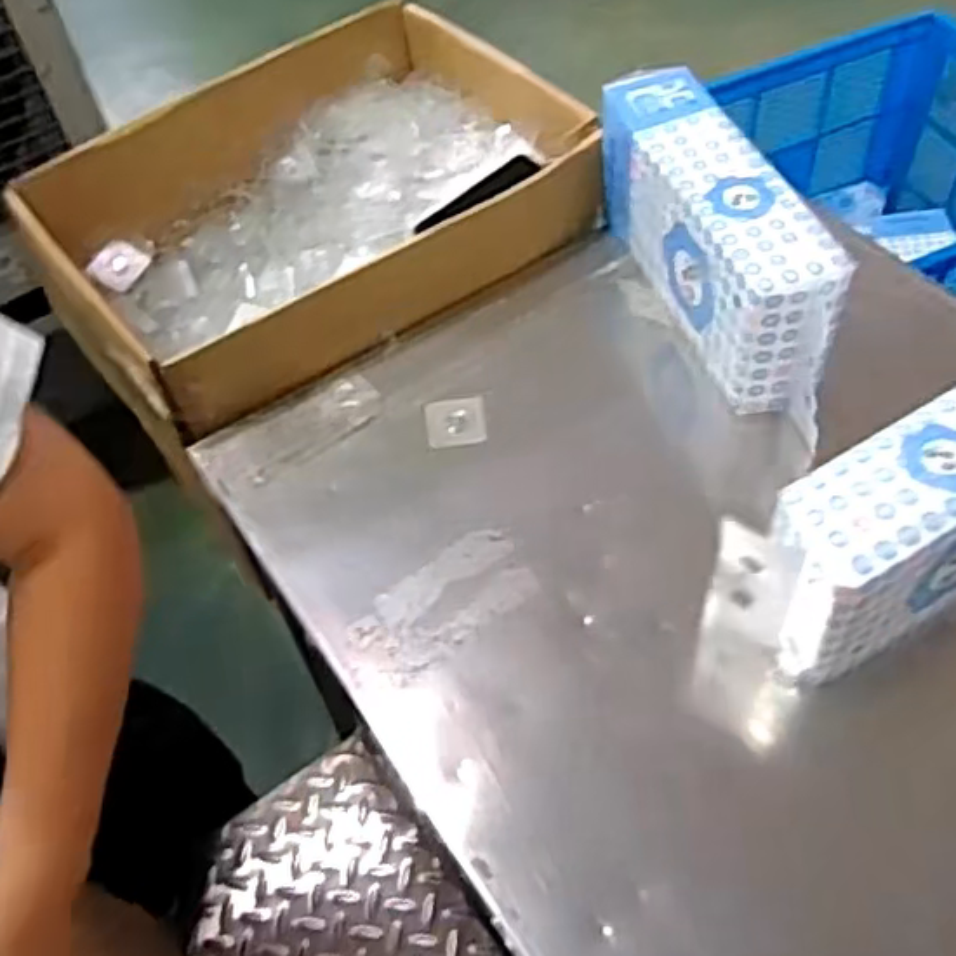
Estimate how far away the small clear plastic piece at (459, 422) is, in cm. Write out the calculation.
Endpoints: (425, 426), (485, 419)
True span ≈ 5.8 cm
Apparent span = √((485 - 425)² + (426 - 419)²) = 60 px
Focal length ≈ 1000 px
Distance = focal length · true span / apparent span = 1000 · 5.8 / 60 = 96.7 cm
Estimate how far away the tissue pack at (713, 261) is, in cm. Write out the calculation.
Endpoints: (602, 92), (815, 403)
True span ≈ 36.2 cm
Apparent span = √((815 - 602)² + (403 - 92)²) = 377 px
Distance = focal length · true span / apparent span = 1000 · 36.2 / 377 = 96.0 cm
